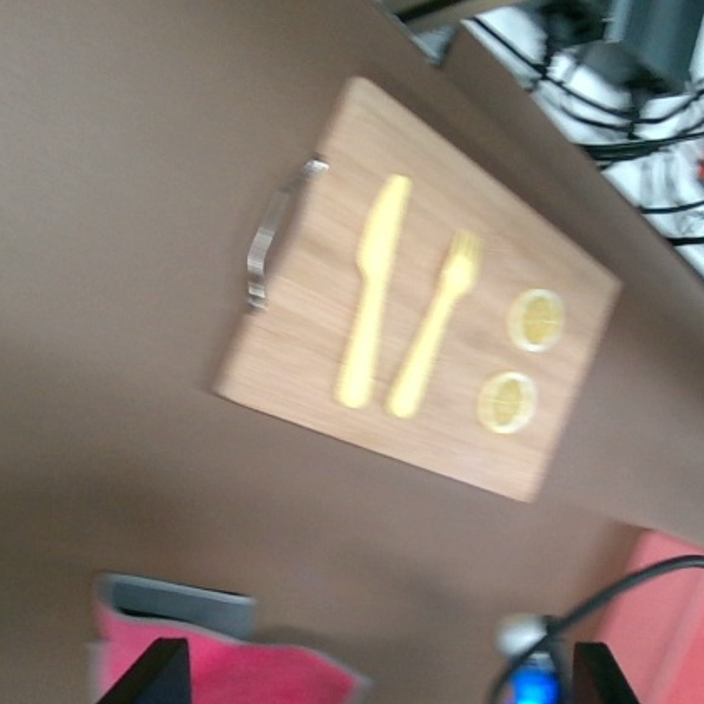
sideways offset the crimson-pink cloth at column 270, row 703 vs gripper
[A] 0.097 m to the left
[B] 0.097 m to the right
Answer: [A] 0.097 m to the left
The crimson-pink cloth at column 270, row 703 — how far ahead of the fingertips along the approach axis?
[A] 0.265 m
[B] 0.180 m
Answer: [A] 0.265 m
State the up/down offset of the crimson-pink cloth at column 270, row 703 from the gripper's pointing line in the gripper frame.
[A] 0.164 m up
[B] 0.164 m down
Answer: [B] 0.164 m down
